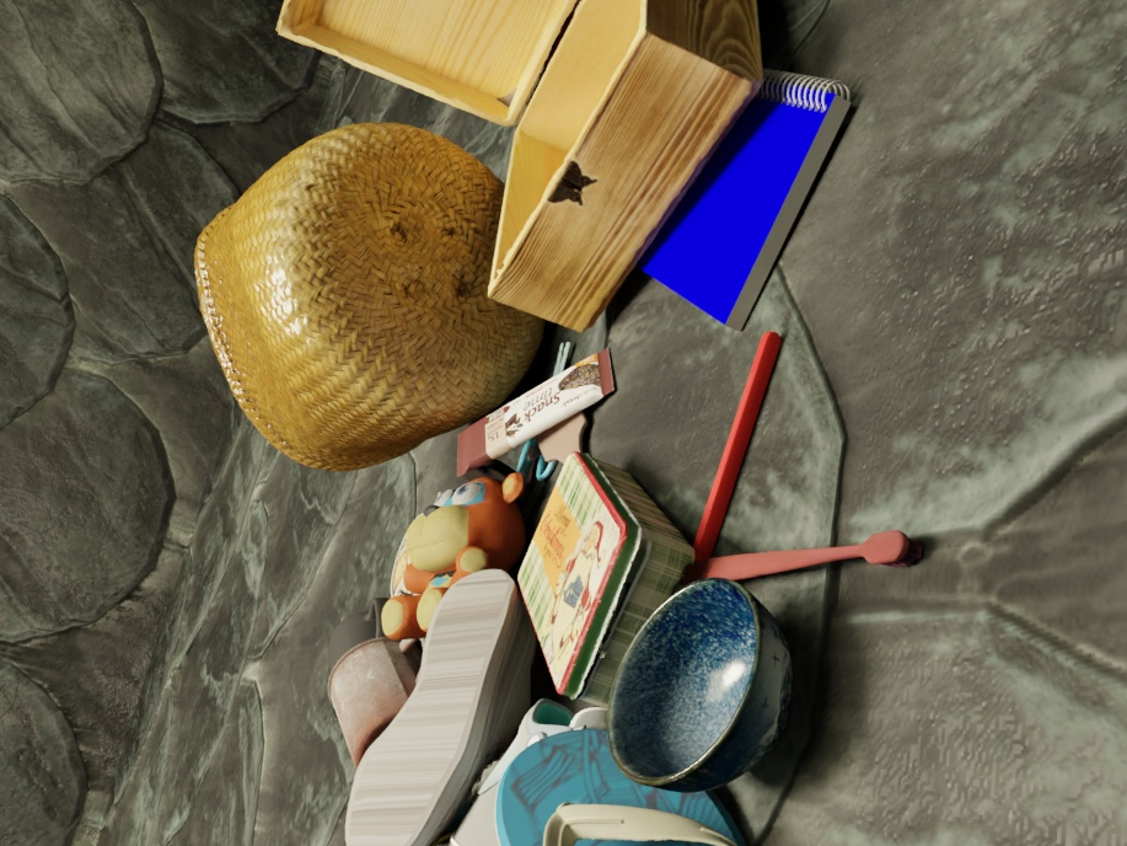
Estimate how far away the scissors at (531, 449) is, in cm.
98.1
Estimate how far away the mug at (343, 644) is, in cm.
106.4
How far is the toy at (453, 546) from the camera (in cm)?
94.7
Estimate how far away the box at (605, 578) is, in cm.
74.6
